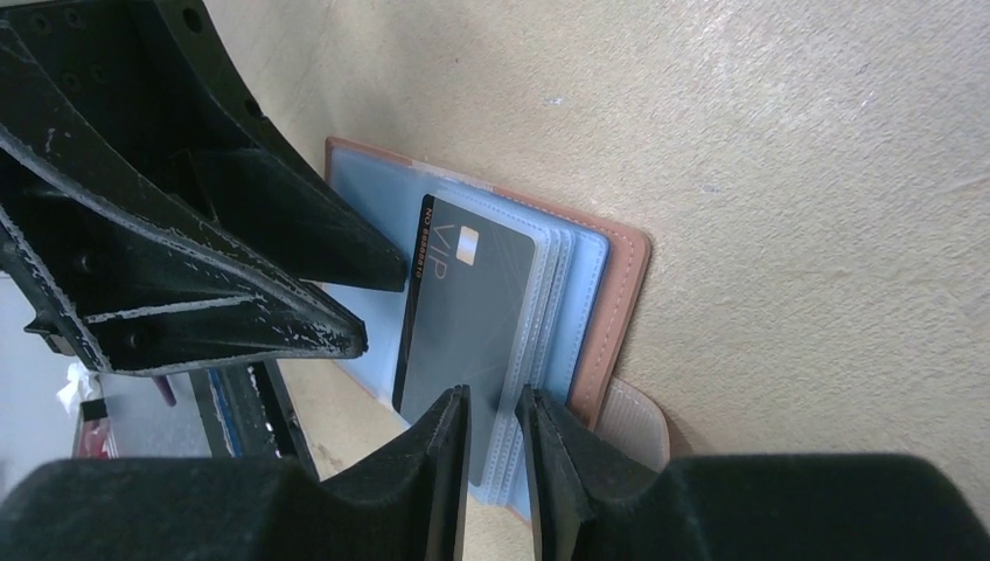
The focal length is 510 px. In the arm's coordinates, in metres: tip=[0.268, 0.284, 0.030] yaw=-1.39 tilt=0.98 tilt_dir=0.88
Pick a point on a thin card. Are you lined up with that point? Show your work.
Thin card: at (472, 260)
Where the gripper would land if lowered straight down: (513, 406)
Error right in the picture: about -0.014 m
Error up in the picture: about 0.043 m
Picture right, in the arm's axes = (cos(yaw), sin(yaw)) = (cos(-1.39), sin(-1.39)) = (0.180, -0.984)
Picture up, in the arm's axes = (-sin(yaw), cos(yaw)) = (0.984, 0.180)
Move = error right * picture right + error up * picture up = -0.014 * (0.180, -0.984) + 0.043 * (0.984, 0.180) = (0.040, 0.022) m
Target = tip + move = (0.268, 0.284) + (0.040, 0.022) = (0.308, 0.306) m
Distance to move = sqrt(0.040^2 + 0.022^2) = 0.046 m
Lined up (within 0.02 m)? 0.046 >= 0.02, so no
